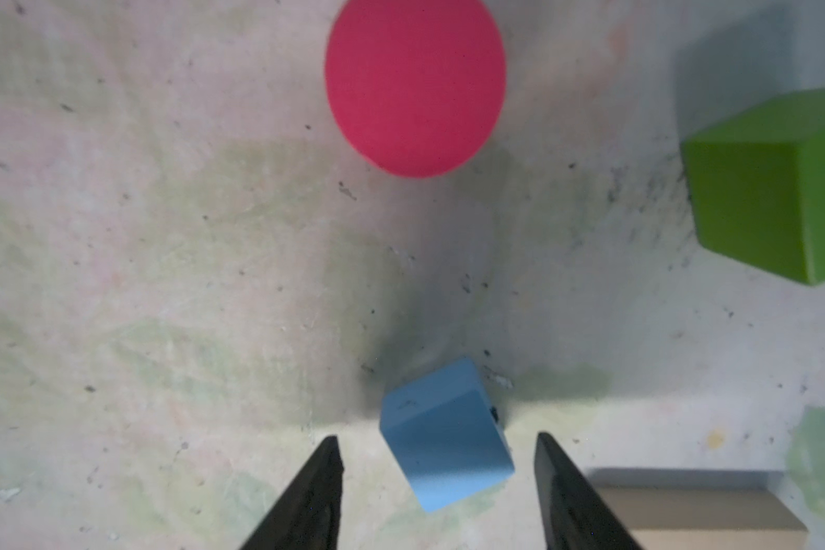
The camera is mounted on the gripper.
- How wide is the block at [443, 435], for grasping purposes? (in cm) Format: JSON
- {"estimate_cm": 2.9}
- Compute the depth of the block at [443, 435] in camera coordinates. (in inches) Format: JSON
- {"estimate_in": 3.7}
